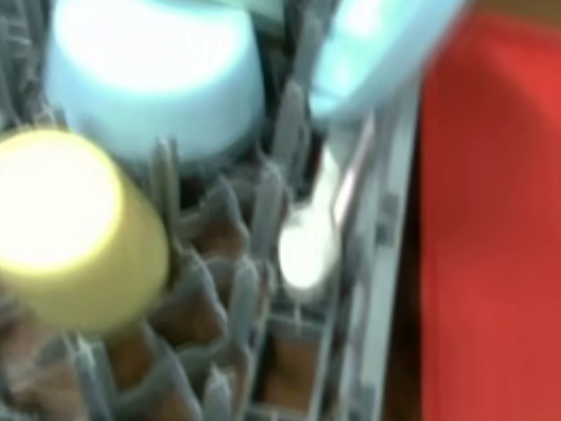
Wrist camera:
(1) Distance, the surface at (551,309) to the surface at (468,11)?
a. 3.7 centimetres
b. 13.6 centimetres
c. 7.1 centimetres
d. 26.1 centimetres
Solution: d
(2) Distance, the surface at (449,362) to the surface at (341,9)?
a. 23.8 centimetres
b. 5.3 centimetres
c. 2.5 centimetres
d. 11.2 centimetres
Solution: a
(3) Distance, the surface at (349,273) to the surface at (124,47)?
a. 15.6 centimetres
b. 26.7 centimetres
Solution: a
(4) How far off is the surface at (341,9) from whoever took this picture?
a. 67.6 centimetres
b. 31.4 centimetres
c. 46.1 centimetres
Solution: c
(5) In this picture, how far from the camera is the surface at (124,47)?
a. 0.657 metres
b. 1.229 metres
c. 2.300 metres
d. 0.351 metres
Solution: d
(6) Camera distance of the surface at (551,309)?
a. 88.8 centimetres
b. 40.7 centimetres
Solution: b
